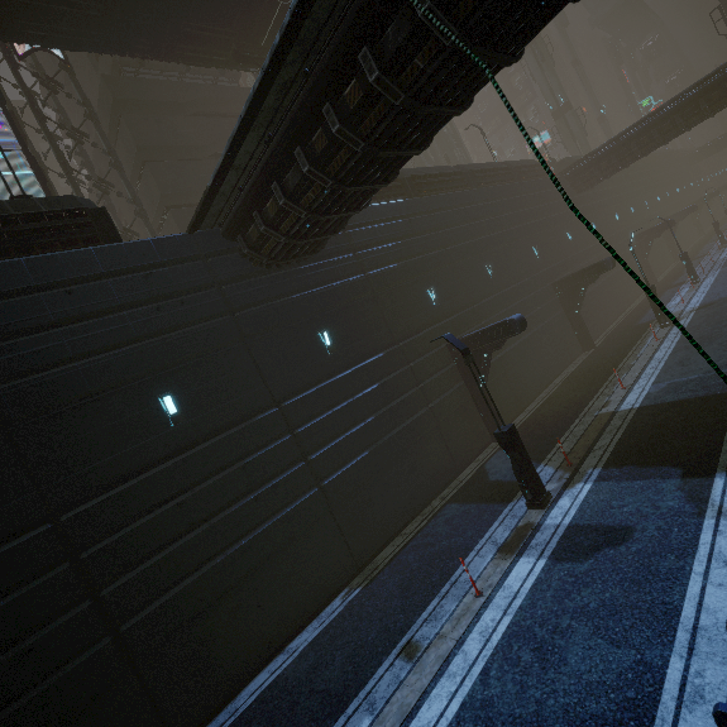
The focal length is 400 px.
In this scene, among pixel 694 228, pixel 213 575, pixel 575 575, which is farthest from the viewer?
pixel 694 228

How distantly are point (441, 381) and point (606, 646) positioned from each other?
37.5 ft

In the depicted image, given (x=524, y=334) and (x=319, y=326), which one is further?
(x=524, y=334)

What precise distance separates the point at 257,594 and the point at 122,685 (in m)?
3.31

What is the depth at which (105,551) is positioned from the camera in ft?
30.3

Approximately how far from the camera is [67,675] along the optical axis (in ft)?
27.3

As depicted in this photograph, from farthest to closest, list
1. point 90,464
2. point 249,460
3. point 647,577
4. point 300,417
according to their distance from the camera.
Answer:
1. point 300,417
2. point 249,460
3. point 90,464
4. point 647,577

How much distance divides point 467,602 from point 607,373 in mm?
15203

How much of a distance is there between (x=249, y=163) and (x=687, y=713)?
13.7m

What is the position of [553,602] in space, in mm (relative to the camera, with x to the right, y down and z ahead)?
(3835, 4828, 8060)

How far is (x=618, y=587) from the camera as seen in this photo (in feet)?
25.1

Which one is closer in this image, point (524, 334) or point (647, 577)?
point (647, 577)

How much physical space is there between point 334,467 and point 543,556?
6517mm

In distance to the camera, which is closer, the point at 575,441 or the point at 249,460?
the point at 249,460

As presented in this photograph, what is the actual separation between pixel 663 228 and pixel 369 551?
38345 mm

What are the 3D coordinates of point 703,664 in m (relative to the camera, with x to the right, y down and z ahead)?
(4.92, 4.35, 5.72)

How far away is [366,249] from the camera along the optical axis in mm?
17099

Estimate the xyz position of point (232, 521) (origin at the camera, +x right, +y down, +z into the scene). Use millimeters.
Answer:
(-3558, 4276, 10947)

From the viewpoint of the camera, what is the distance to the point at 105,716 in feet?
28.3

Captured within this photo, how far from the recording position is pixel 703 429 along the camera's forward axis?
11.3 m

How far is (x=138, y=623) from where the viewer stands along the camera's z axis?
9.21 m

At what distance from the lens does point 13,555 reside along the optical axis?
8.35 metres

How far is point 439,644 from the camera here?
8.41 meters
